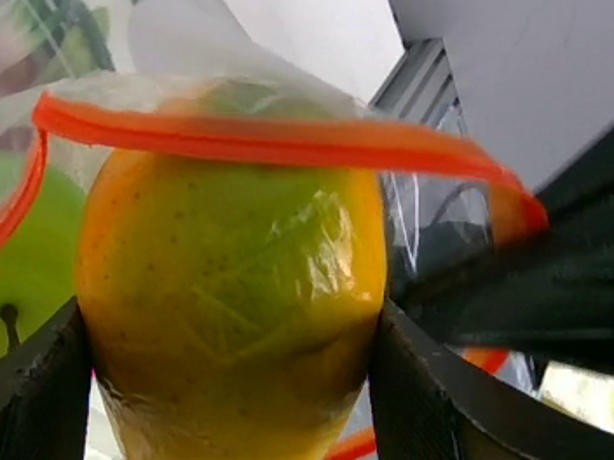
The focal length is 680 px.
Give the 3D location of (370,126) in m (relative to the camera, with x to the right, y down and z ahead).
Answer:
(0.011, -0.018, 0.119)

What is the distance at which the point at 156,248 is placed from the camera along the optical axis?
0.11 m

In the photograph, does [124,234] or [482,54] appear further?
[482,54]

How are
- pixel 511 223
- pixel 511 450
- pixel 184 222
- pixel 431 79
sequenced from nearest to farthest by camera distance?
pixel 511 450
pixel 184 222
pixel 511 223
pixel 431 79

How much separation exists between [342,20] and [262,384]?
478 millimetres

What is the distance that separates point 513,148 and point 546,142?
0.120 feet

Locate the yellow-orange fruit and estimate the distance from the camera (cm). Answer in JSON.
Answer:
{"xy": [229, 302], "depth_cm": 11.3}

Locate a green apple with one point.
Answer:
(46, 241)

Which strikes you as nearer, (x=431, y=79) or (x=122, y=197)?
(x=122, y=197)

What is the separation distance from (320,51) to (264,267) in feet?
1.44

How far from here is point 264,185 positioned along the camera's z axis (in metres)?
0.11

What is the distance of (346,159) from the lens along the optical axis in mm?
112

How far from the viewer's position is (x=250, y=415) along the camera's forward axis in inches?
4.84

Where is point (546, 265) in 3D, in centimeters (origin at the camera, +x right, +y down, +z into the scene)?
(4.4, 0.7, 13.1)

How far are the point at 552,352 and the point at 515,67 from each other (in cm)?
60.3

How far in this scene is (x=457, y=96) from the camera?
743mm

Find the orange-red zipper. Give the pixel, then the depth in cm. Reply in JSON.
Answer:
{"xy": [255, 138], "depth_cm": 10.9}

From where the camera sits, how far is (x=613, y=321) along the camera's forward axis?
14.0 cm

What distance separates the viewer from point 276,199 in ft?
0.37

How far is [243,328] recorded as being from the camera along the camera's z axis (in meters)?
0.11
